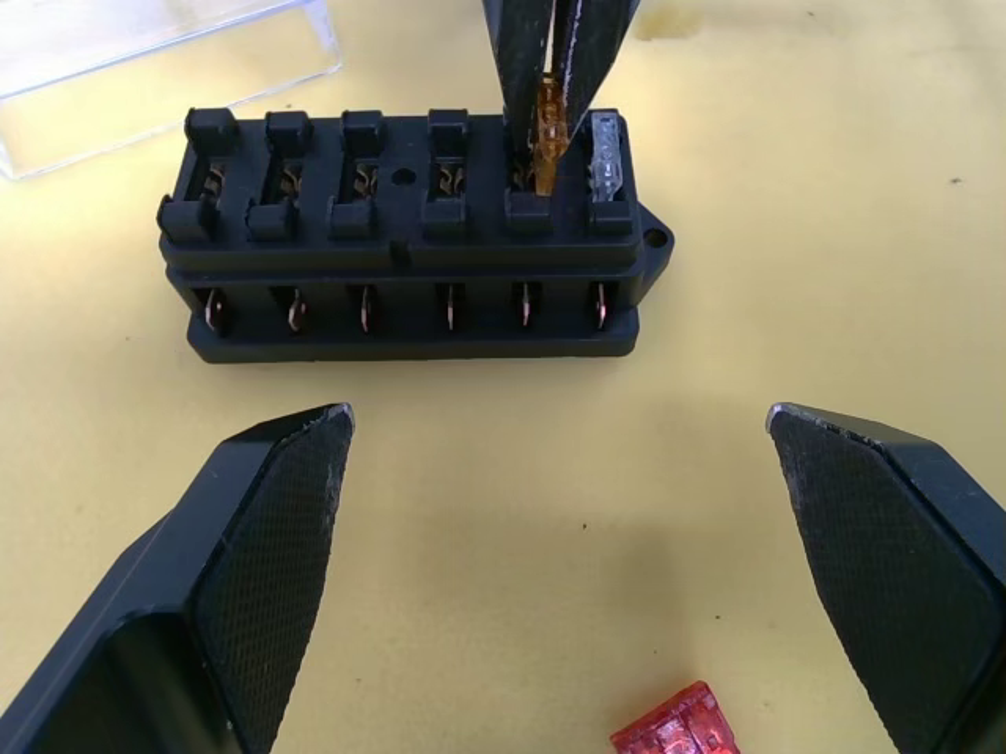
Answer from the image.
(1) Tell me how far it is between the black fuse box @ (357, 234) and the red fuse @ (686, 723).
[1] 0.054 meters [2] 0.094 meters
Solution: 2
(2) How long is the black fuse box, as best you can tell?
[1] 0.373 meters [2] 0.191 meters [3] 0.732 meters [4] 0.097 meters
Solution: 4
